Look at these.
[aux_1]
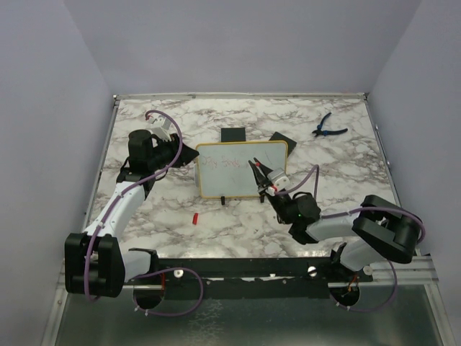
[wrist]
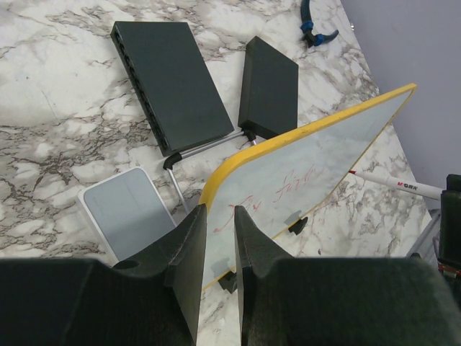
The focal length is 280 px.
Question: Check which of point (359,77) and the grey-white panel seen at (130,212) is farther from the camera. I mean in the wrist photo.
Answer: point (359,77)

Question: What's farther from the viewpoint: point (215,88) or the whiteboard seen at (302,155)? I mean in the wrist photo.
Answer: point (215,88)

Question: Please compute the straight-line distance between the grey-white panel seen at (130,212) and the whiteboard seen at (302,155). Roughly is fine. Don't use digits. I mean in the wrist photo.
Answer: one hundred seventy-four millimetres

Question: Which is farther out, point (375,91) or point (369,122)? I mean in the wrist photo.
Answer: point (375,91)

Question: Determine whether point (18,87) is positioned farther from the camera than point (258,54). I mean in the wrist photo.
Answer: no

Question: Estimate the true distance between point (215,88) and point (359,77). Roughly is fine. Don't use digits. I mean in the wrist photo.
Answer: four hundred seventy-one millimetres

